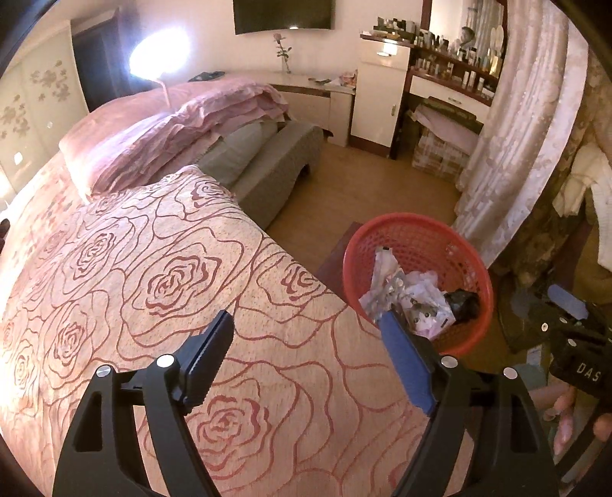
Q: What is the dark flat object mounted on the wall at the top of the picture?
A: A television
Q: Camera distance of the spot at pixel (403, 236), in inches? Number only.
A: 13.0
Q: Which is further off, the pink quilt @ (172, 130) or the spot at pixel (331, 312)?
A: pink quilt @ (172, 130)
Q: Which of the rose-patterned bedspread @ (153, 286) or the spot at pixel (491, 306) is the shorter distance from the camera?
A: rose-patterned bedspread @ (153, 286)
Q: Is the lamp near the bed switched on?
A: Yes, it is on.
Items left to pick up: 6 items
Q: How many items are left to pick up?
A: 6 items
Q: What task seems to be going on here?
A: Rubbish seems to be being picked up and put into a basket in a bedroom.
